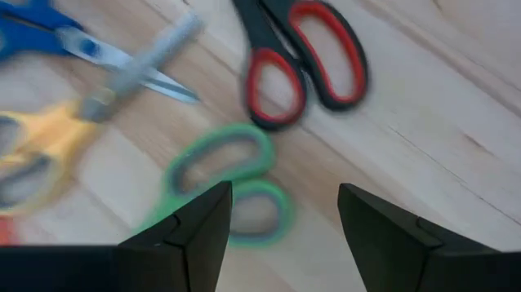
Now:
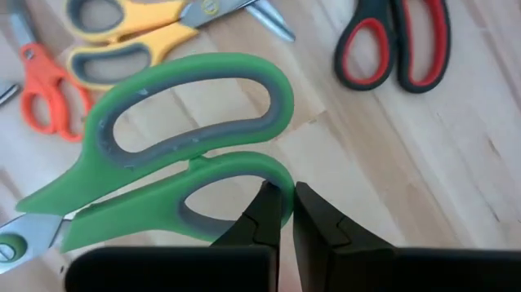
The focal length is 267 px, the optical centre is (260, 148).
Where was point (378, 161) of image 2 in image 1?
hidden
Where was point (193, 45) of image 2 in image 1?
[101, 137]
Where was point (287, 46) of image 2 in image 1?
[194, 108]
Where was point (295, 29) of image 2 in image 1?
[198, 89]
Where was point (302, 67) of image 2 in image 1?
[217, 124]
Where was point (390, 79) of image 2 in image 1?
[316, 104]
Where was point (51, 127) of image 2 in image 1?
out of view
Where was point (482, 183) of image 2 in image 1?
[486, 191]
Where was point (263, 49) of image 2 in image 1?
[171, 119]
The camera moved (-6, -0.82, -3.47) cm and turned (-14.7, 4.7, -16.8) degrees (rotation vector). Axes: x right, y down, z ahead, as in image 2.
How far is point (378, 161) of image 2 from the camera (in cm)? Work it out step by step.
Same point in image 1: hidden, so can't triangulate
Estimated depth ≈ 20.6 cm
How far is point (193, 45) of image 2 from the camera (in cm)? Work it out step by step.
Same point in image 1: (101, 137)
Lens distortion: small
Corrected for the turn = (101, 137) rotated by (14.7, -4.7, 16.8) degrees = (79, 8)
Parallax in x = 79 − 193 = -114 px
Pixels from centre = 79 − 260 = -181 px
Depth = (focal length × move right − pixels from centre × move ahead) / parallax = (267 × (-6) − (-181) × (-3.47)) / (-114) = (-1602 − 628.07) / (-114) = -2230.07 / (-114) = 19.6 cm
